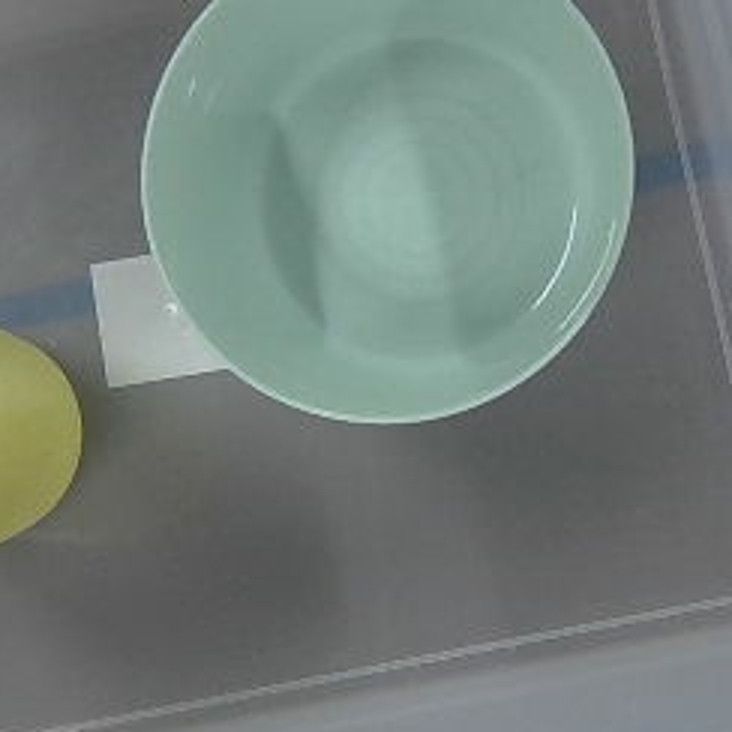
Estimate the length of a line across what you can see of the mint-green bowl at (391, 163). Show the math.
Real size ~ 12.1 cm
Opposite edges: (142, 174), (631, 174)
Size in the image = 631 - 142 = 489 px
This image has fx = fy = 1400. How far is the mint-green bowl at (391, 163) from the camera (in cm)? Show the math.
Depth = focal length * real size / size in the image = 1400 * 12.1 / 489 = 34.6 cm
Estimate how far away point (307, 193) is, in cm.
38.2
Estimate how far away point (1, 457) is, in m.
0.33
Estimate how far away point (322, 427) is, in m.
0.38
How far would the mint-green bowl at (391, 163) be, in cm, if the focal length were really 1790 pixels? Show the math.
Depth = focal length * real size / size in the image = 1790 * 12.1 / 489 = 44.3 cm
